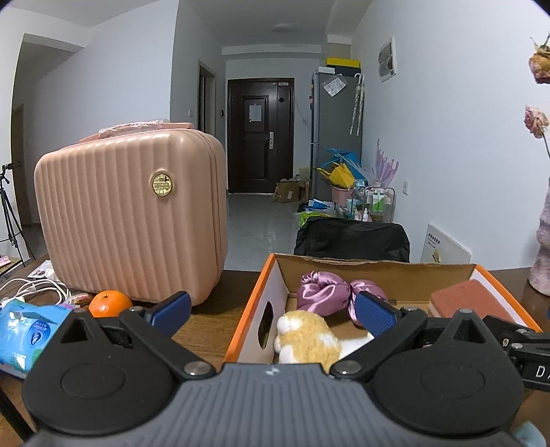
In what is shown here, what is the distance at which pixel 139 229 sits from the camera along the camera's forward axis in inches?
11.29

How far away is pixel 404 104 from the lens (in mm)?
1512

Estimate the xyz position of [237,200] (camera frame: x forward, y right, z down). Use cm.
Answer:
(421.7, -60.2, -48.3)

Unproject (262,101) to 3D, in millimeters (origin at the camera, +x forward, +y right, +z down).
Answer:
(4187, -208, -2299)

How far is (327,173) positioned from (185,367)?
264.4 cm

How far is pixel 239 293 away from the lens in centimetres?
38.7

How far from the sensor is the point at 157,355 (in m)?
0.06

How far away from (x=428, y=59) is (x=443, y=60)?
0.18 m

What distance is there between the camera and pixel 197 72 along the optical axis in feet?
9.11

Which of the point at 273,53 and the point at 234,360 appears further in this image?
the point at 273,53

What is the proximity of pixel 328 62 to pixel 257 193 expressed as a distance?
2.75m

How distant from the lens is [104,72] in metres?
2.03

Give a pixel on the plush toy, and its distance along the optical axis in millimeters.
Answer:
(306,335), 223 millimeters

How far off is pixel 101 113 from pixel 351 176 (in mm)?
2806

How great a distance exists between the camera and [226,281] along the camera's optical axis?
0.42m

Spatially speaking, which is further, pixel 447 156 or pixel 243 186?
pixel 243 186

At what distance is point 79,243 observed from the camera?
0.974ft
